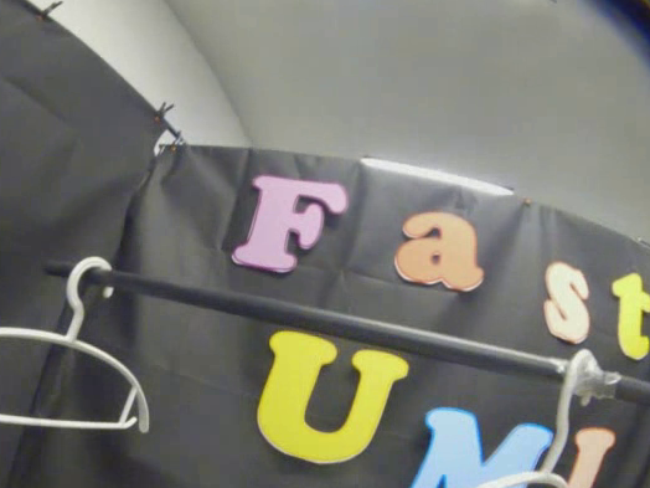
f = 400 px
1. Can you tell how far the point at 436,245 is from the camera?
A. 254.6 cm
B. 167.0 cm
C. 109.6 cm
C.
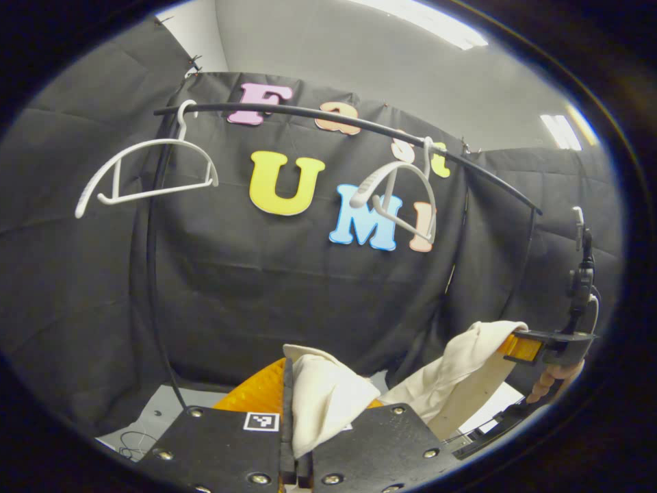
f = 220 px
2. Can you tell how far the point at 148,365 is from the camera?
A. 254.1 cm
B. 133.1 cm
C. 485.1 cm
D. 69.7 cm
D.
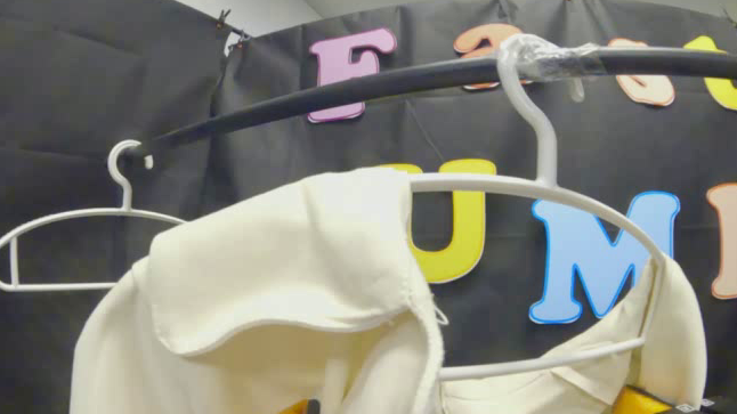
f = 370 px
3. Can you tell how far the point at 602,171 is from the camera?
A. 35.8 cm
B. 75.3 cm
B.
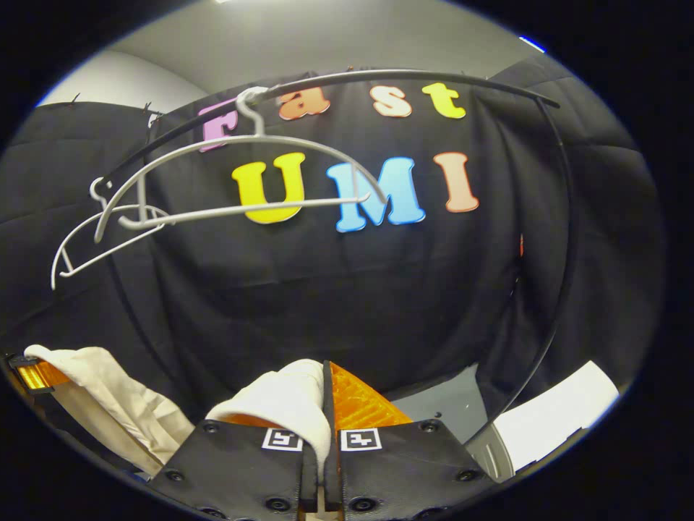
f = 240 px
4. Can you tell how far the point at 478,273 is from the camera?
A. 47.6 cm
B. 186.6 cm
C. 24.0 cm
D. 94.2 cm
D.
